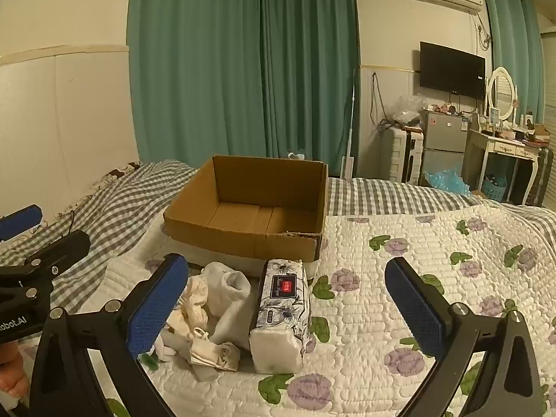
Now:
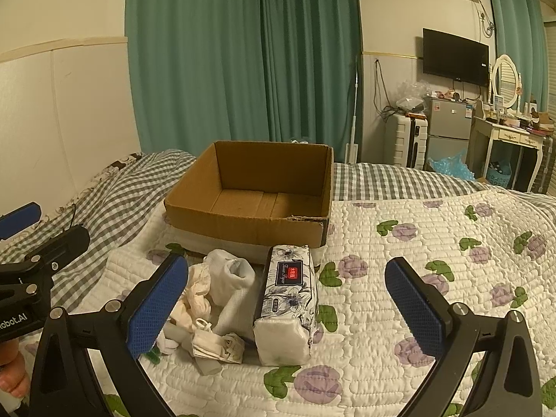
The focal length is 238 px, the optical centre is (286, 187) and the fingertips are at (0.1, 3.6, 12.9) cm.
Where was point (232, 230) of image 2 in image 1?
[229, 244]
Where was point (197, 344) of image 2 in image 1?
[194, 352]
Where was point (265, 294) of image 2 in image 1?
[260, 306]
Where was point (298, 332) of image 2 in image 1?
[292, 342]
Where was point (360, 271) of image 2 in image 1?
[352, 285]
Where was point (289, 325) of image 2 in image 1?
[283, 335]
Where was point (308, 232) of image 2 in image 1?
[302, 247]
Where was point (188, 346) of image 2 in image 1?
[186, 354]
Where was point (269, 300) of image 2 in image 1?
[264, 311]
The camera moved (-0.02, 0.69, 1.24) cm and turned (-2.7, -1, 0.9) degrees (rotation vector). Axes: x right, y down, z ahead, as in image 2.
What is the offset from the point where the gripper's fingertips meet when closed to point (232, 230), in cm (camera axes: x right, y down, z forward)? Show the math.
Match in image 1: (229, 244)
Lens distortion: small
With the camera's turn undone = (229, 244) rotated by (2.7, 1, -0.9) degrees = (235, 233)
Disparity in x = 235 - 232 = 3 px, too small to triangulate
Depth ≈ 28.2 cm
Right of the camera ≈ -6.7 cm
Down from the camera ≈ 5.2 cm
Offset = (right, down, depth) - fingertips = (-6.7, 5.2, 28.2) - (0.1, 3.6, 12.9) = (-6.8, 1.6, 15.3) cm
Would closing now pinch that exact spot? no
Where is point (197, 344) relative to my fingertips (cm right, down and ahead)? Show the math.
Match in image 1: (194, 352)
Lens distortion: too large to triangulate
Depth ≈ 18.3 cm
Right of the camera ≈ -8.8 cm
Down from the camera ≈ 15.3 cm
Offset = (right, down, depth) - fingertips = (-8.8, 15.3, 18.3) - (0.1, 3.6, 12.9) = (-8.9, 11.7, 5.4) cm
Would closing now pinch that exact spot? no
